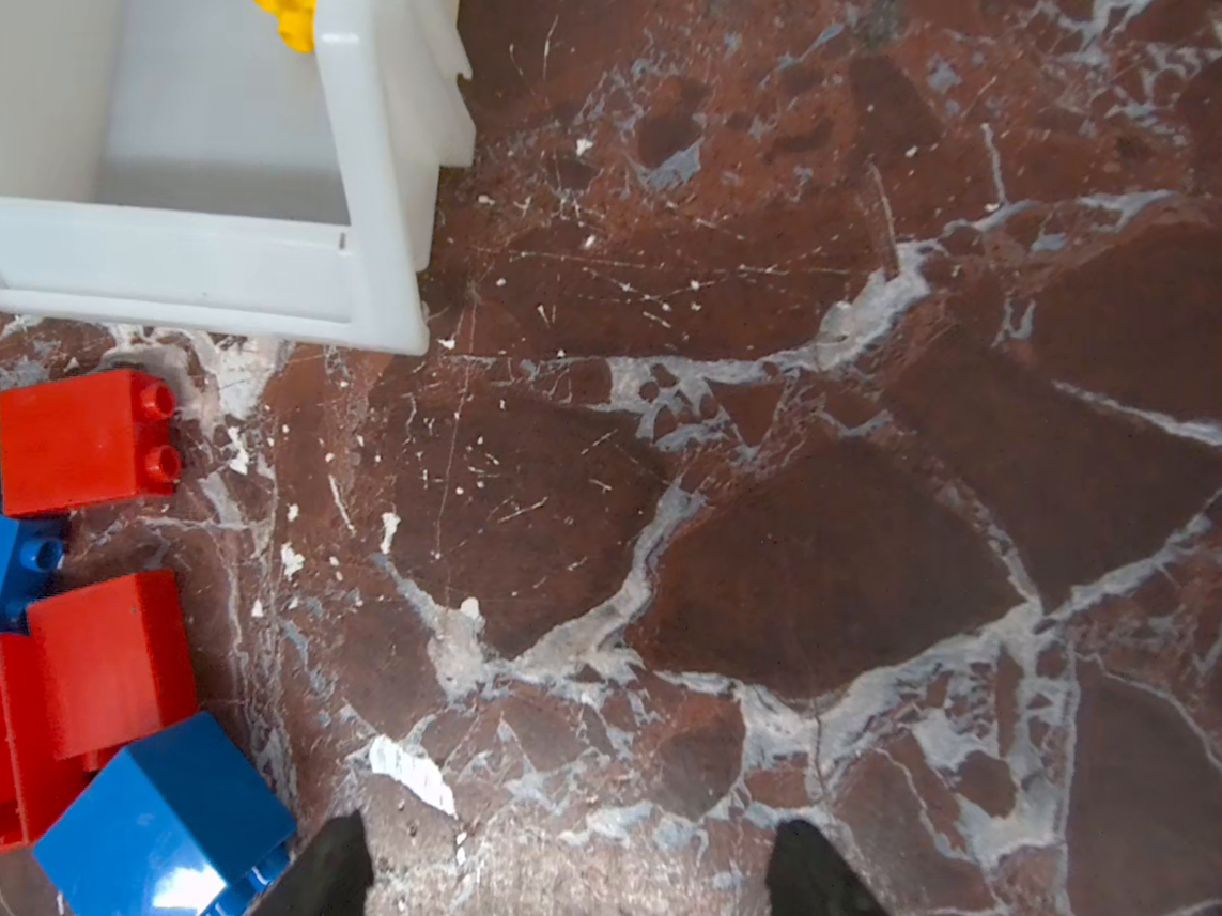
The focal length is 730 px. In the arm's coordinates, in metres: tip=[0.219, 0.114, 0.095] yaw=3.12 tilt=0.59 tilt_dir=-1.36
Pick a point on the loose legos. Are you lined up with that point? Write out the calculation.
Loose legos: pixel (26, 682)
Spot straight below the gripper: (604, 688)
Offset right in the image ≈ -0.145 m
Offset up in the image ≈ 0.002 m
Image right, in the arm's axes = (cos(yaw), sin(yaw)) = (cos(3.12), sin(3.12)) = (-1.000, 0.022)
Image up, in the arm's axes = (-sin(yaw), cos(yaw)) = (-0.022, -1.000)
Move = offset right × image right + offset up × image up = -0.145 × (-1.000, 0.022) + 0.002 × (-0.022, -1.000) = (0.145, -0.005) m
Goal = tip + move = (0.219, 0.114) + (0.145, -0.005) = (0.364, 0.109) m
Length of the move = √(0.145² + (-0.005)²) = 0.145 m
Lined up (within 0.02 m)? 0.145 ≥ 0.02, so no
